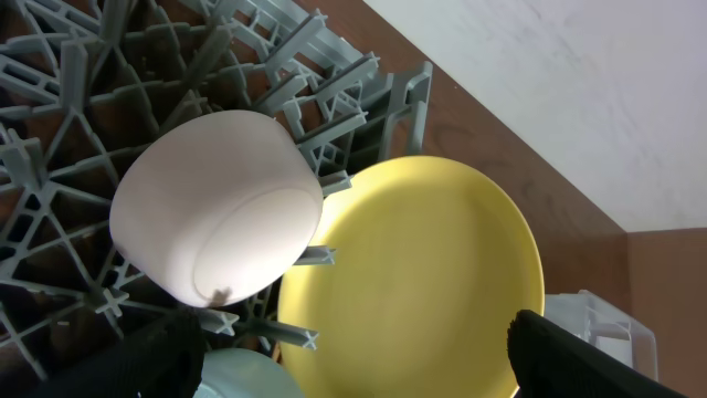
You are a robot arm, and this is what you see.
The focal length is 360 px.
> The plate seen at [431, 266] on the left side of the tool? Yes or no?
No.
> Hey, is the white bowl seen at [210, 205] within 4.6 centimeters of your fingertips right now? Yes or no?
No.
> how much further does the gripper need to advance to be level with the plate
Report lengths in centimetres.
About 13.0 centimeters.
